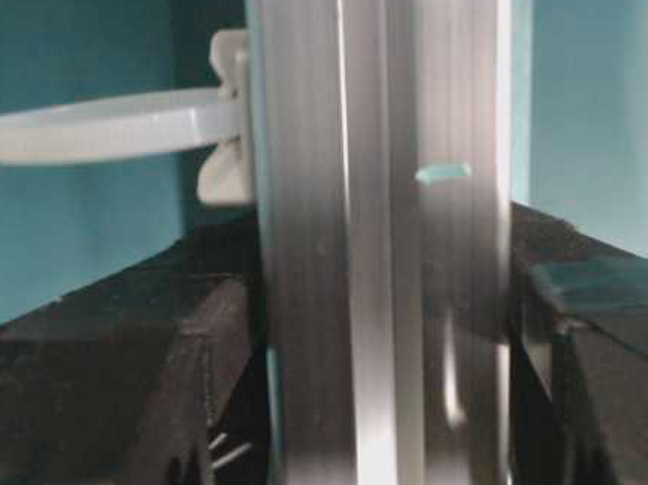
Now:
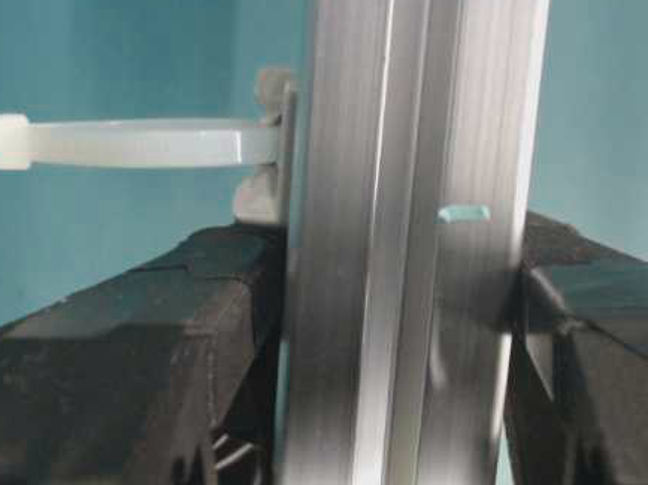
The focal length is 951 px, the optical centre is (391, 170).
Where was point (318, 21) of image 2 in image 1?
moved
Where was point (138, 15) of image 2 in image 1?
out of view
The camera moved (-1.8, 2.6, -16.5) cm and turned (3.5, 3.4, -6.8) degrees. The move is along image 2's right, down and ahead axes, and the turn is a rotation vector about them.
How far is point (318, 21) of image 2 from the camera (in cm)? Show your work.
Match in image 1: it moved, so can't triangulate
Depth ≈ 11.2 cm
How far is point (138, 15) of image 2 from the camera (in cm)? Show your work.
Match in image 1: out of view, so can't triangulate
Depth ≈ 31.9 cm
